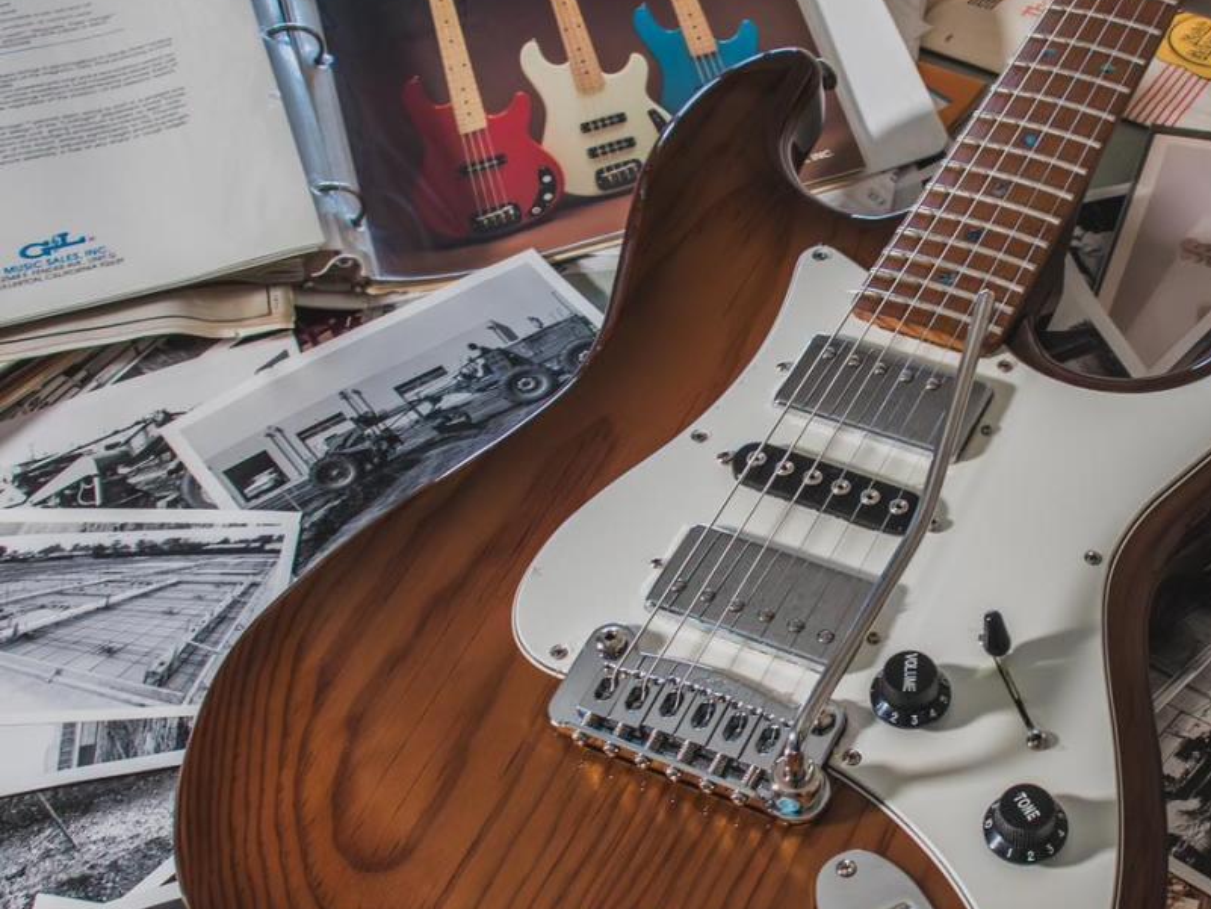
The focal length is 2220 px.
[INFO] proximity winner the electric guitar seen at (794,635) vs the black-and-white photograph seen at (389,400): The electric guitar
